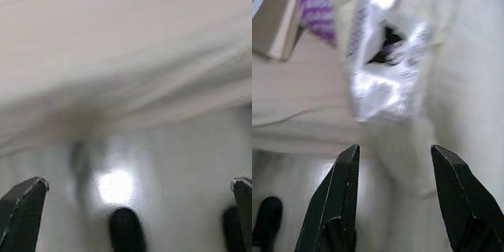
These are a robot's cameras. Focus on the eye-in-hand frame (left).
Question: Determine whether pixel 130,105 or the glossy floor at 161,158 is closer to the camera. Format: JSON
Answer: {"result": "pixel 130,105"}

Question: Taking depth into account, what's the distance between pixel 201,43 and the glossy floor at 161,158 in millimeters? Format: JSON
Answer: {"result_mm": 411}

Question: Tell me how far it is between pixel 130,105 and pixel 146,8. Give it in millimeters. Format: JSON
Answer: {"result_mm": 101}

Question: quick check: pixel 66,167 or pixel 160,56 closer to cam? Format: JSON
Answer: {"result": "pixel 160,56"}

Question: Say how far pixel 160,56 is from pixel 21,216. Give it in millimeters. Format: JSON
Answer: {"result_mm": 253}

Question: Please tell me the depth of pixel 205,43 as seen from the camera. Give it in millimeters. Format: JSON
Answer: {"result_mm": 318}

